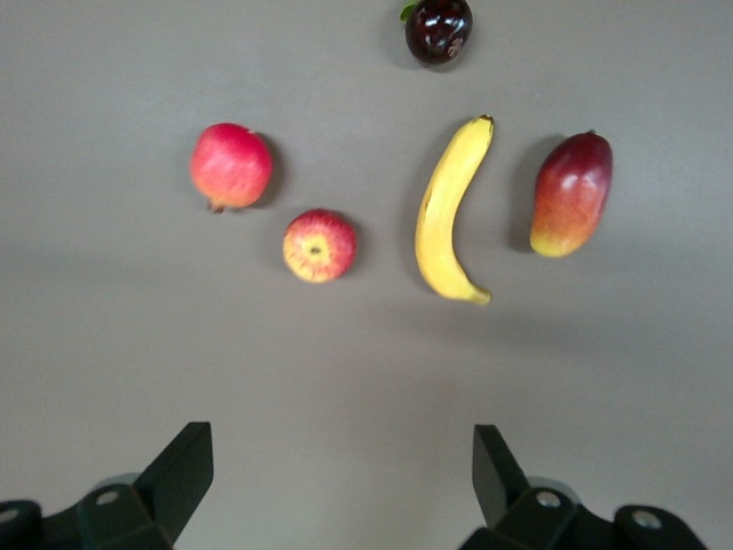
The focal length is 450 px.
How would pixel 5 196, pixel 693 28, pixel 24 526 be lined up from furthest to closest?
pixel 5 196, pixel 693 28, pixel 24 526

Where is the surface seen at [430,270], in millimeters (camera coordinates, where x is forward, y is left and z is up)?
(454, -61, 9)

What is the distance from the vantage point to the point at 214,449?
1.822 feet

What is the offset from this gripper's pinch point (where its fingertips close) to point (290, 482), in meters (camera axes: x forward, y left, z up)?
(0.397, 0.091, -0.196)

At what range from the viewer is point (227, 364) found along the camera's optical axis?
528 millimetres

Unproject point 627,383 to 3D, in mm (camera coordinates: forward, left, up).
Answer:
(508, -296, -119)

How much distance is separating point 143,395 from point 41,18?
421 millimetres

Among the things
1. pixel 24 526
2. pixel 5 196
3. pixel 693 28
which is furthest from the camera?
pixel 5 196

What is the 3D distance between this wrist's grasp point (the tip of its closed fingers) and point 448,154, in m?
0.34

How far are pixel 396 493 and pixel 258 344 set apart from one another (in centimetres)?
25.7

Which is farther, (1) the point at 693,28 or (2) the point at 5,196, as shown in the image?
(2) the point at 5,196

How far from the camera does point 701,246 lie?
0.47 m

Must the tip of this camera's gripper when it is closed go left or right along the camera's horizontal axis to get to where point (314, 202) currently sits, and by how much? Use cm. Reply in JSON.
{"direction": "left", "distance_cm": 5.0}

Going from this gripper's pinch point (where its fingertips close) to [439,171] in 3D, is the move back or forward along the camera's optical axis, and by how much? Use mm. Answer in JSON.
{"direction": "forward", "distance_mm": 269}

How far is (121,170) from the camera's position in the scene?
18.83 inches

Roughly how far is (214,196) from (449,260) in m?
0.24

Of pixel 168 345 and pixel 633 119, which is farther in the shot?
pixel 168 345

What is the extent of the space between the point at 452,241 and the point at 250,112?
0.829ft

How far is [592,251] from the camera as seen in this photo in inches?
18.73

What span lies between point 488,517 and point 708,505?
1.961 feet

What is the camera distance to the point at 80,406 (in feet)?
1.80

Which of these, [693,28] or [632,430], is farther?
[632,430]

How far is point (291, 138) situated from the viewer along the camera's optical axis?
464 millimetres

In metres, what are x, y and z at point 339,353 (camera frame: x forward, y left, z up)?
(0.518, 0.036, -0.086)

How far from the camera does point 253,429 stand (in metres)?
0.55

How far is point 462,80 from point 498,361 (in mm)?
306

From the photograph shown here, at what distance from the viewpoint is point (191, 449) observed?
13.4cm
